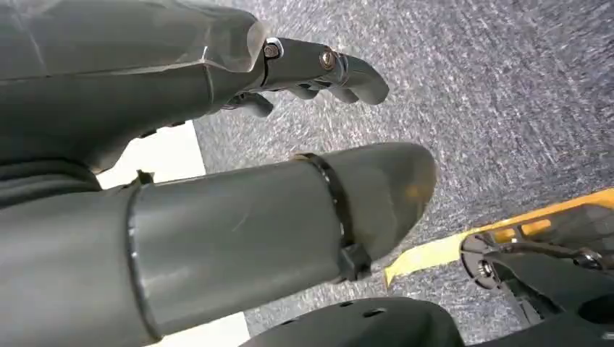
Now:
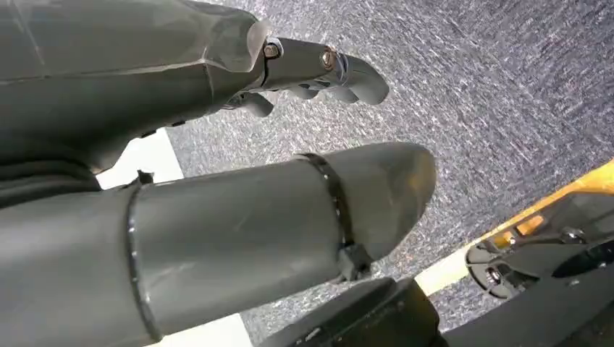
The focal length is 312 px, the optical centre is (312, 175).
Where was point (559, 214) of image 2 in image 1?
[569, 222]
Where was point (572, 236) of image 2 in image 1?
[588, 258]
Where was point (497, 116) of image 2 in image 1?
[533, 109]
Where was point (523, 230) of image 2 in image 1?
[526, 229]
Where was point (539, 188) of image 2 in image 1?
[555, 192]
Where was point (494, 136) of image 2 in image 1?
[523, 130]
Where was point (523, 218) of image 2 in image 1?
[530, 219]
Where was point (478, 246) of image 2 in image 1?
[476, 236]
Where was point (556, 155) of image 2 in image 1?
[585, 162]
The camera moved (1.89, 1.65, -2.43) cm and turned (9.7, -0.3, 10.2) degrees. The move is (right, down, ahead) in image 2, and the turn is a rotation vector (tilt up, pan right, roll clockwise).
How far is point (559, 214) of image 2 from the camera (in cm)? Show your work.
Same point in image 1: (569, 222)
Lens distortion: small
Without the rotation = (569, 222) rotated by (-9.7, 0.3, -10.2) degrees = (588, 229)
Parallax in x = 588 - 559 = 29 px
Pixels from centre = 588 - 312 = 276 px
Depth = (focal length * move right - pixels from centre * move ahead) / parallax = (312 * 1.89 - 276 * (-2.43)) / 29 = (589.68 - (-670.68)) / 29 = 1260.36 / 29 = 43.5 cm
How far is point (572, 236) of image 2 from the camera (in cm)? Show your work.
Same point in image 1: (588, 258)
Lens distortion: small
Without the rotation = (588, 258) rotated by (-9.7, 0.3, -10.2) degrees = (620, 263)
Parallax in x = 620 - 572 = 48 px
Pixels from centre = 620 - 312 = 308 px
Depth = (focal length * move right - pixels from centre * move ahead) / parallax = (312 * 1.89 - 308 * (-2.43)) / 48 = (589.68 - (-748.44)) / 48 = 1338.12 / 48 = 27.9 cm
